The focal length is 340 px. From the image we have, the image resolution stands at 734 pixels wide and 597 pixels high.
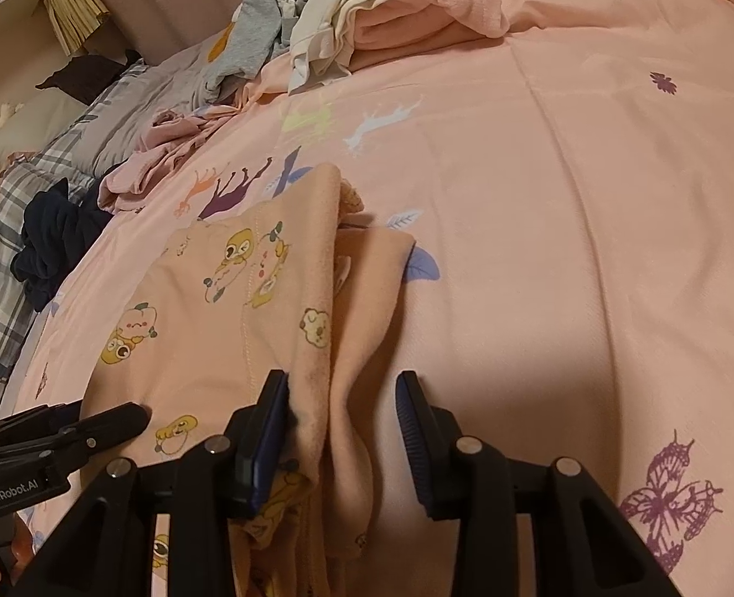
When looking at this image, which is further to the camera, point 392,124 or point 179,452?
point 392,124

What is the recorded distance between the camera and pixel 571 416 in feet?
0.318

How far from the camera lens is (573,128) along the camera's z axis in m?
0.170

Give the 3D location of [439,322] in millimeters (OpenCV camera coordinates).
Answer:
(30, 10, 139)

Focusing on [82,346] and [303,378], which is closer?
[303,378]

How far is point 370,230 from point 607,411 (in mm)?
129

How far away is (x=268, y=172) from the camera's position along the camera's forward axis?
11.22 inches

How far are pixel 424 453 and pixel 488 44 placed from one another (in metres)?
0.375

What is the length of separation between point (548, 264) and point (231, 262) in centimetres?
16.4

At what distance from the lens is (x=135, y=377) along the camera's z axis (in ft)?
0.514

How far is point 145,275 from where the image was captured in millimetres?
214

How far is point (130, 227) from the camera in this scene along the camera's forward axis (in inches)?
14.39

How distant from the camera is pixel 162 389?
0.494 feet

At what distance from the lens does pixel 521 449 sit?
99 mm

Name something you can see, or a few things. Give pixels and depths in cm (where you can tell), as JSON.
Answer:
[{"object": "plaid blanket", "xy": [0, 320]}, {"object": "dark navy garment", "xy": [56, 242], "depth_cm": 38.9}]

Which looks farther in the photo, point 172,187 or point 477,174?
point 172,187

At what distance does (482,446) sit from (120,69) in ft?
5.034

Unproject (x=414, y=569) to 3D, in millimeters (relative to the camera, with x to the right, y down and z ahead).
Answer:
(18, 93, 89)
